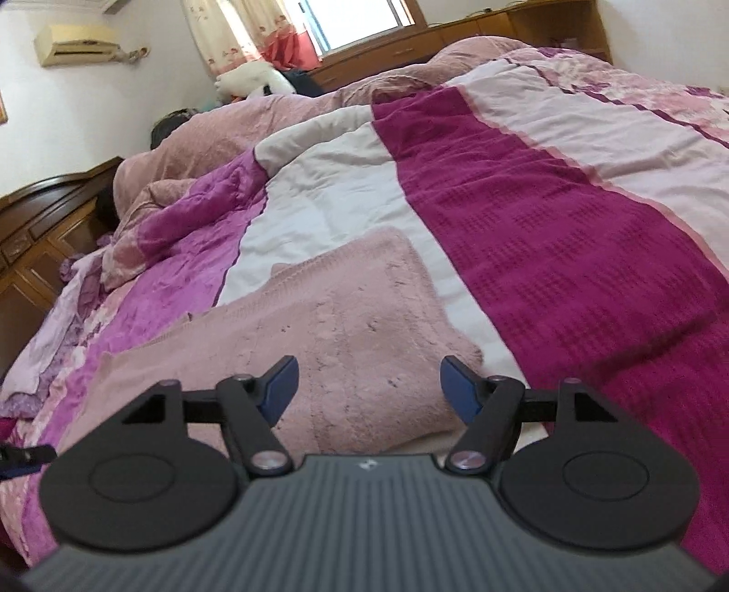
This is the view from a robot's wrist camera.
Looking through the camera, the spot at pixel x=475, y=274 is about 0.26 metres away.
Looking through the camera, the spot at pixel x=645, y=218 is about 0.20 metres away.
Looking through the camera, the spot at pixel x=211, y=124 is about 1.05 metres away.
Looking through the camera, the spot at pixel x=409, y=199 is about 0.39 metres away.
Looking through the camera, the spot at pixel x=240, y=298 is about 0.38 metres away.
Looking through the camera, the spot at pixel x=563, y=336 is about 0.17 metres away.
